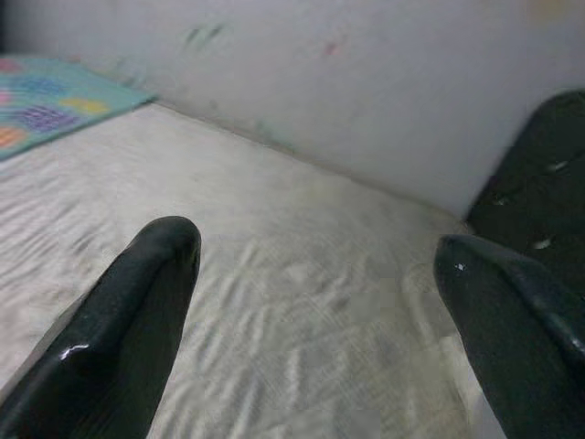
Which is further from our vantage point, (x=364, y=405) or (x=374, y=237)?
(x=374, y=237)

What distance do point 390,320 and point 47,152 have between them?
86.3 centimetres

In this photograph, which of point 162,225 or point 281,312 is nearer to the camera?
point 162,225

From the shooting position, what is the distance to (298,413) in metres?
0.53

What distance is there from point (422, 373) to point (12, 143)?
999 millimetres

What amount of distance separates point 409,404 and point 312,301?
9.72 inches

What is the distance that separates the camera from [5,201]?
67.5 centimetres

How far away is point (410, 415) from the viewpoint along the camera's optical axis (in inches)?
23.38

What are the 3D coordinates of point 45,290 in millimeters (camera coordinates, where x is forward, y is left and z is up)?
(551, 377, -107)

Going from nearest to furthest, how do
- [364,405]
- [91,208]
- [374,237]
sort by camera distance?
[364,405], [91,208], [374,237]

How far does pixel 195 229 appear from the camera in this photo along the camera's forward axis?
0.10 meters

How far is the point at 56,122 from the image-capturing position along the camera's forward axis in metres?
0.97

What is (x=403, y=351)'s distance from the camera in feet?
2.33

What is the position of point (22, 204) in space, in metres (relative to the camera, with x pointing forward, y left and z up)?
(0.686, 0.513, 0.028)

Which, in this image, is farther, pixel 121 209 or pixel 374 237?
pixel 374 237

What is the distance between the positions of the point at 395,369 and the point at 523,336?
0.66 m

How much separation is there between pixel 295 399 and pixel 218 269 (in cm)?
28.5

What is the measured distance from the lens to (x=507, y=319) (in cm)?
7.1

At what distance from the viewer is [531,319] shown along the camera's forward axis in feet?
0.21

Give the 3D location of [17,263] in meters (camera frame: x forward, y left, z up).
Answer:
(0.573, 0.436, -0.069)

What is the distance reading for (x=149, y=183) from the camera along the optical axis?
0.89 meters

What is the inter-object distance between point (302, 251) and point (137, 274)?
2.639ft

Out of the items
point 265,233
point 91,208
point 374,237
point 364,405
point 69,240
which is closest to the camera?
point 364,405
